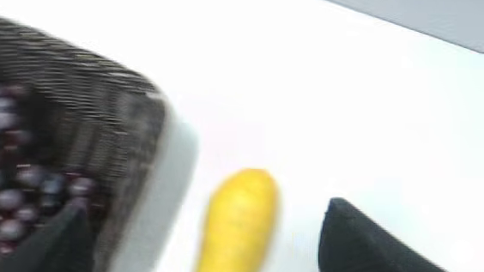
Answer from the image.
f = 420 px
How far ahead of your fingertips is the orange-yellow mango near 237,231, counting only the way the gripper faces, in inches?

roughly 7.3 in

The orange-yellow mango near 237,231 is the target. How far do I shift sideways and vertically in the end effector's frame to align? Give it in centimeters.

right: 2.8 cm, down: 13.1 cm

